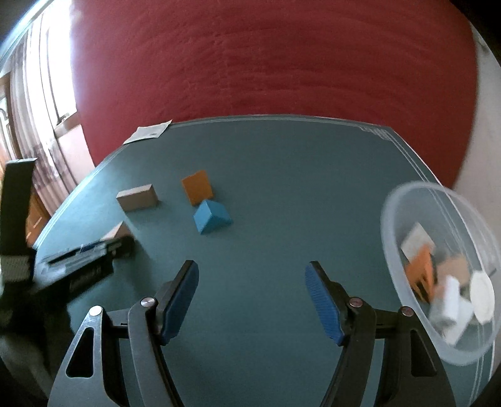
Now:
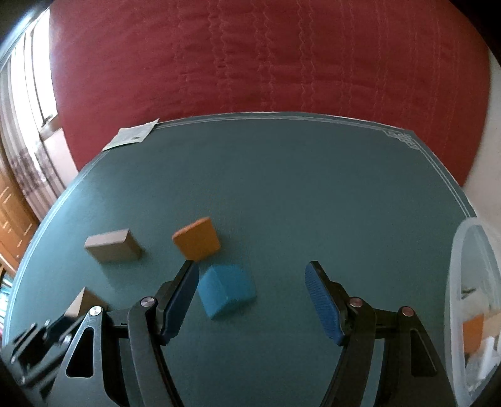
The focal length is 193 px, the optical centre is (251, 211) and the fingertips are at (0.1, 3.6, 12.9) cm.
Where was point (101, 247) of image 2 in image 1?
[130, 196]
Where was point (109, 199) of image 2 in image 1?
[132, 174]
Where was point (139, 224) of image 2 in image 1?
[158, 185]
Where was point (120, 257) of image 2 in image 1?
[142, 205]
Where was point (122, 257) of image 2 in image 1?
[144, 205]
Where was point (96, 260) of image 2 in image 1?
[123, 209]
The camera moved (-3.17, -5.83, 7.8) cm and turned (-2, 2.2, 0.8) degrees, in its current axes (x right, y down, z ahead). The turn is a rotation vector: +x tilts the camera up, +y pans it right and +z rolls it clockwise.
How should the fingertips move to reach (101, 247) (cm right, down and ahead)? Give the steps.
Match in image 1: (130, 196)
Lens distortion: too large to triangulate
Depth ~ 13.7 cm
Right of the camera ~ -13.8 cm
Down from the camera ~ 3.3 cm
From the fingertips = (right, down, depth) - fingertips = (-13.8, 3.3, 13.7) - (0.1, 3.6, 12.9) = (-13.9, -0.3, 0.8) cm
Between the fingers? no
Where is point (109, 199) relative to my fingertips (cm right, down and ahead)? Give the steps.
Match in image 1: (132, 174)
Lens distortion: too large to triangulate
Depth ~ 22.6 cm
Right of the camera ~ -20.8 cm
Down from the camera ~ -1.8 cm
From the fingertips = (right, down, depth) - fingertips = (-20.8, -1.8, 22.6) - (0.1, 3.6, 12.9) = (-20.9, -5.4, 9.7) cm
Between the fingers? no
